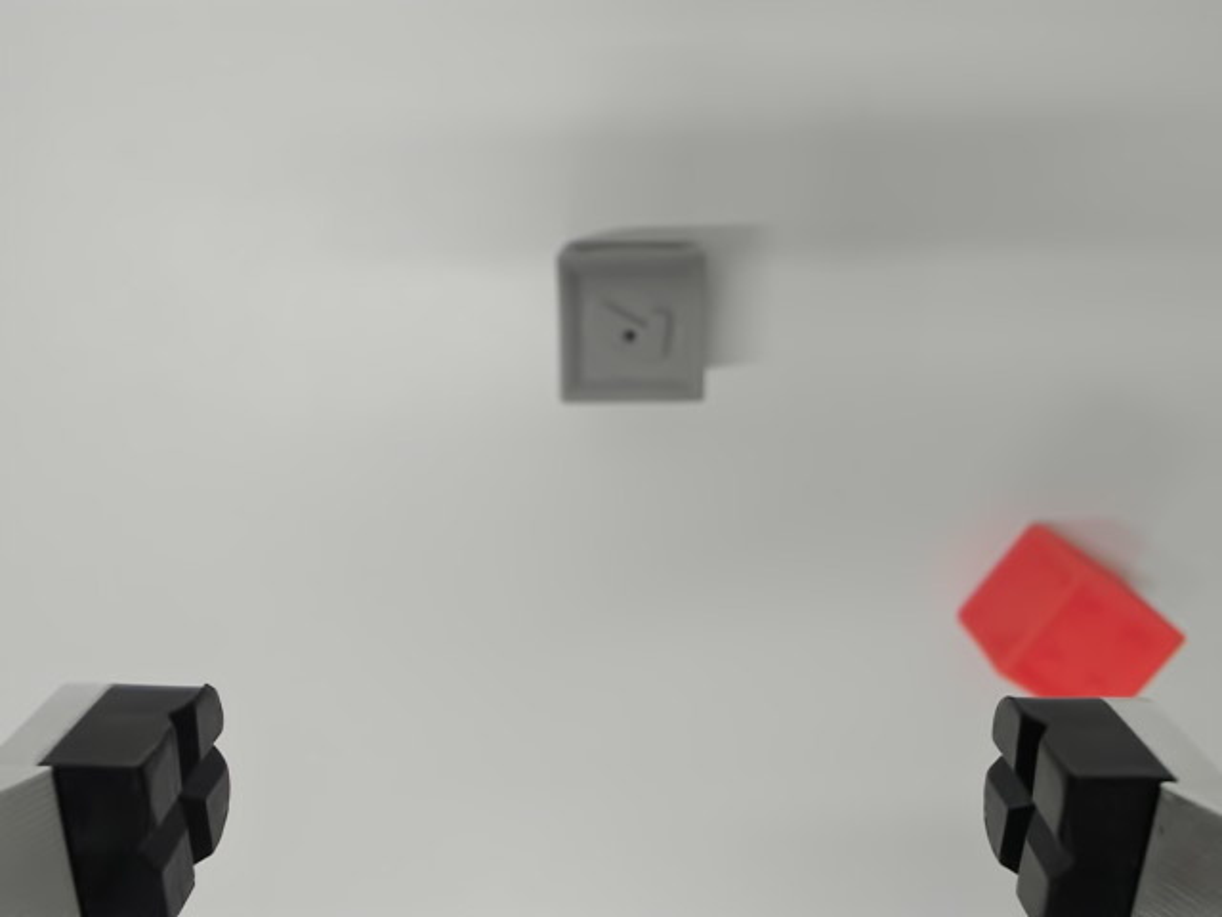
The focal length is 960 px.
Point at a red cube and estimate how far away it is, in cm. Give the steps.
Location: (1054, 619)
Opposite edges: (1019, 685), (1114, 575)
Size in pixels = sqrt((1114 - 1019)^2 + (685 - 575)^2) = 145 px
Real size: about 5.9 cm
Distance from the camera = focal length * real size / size in pixels = 960 * 5.9 / 145 = 39.1 cm
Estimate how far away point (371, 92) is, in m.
0.38
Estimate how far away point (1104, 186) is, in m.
0.39
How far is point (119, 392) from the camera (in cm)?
41.8
